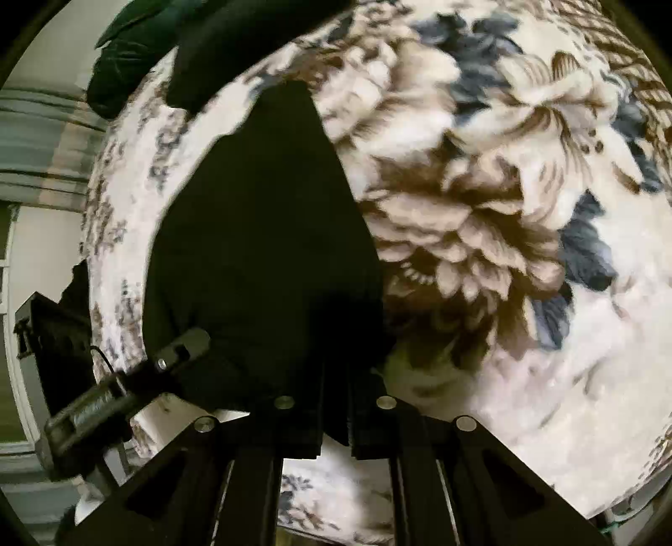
(1) Point to any garment.
Solution: <261, 252>
(2) Locate a floral blanket with one point.
Solution: <483, 218>
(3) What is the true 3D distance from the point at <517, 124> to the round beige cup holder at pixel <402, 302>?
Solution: No round beige cup holder visible
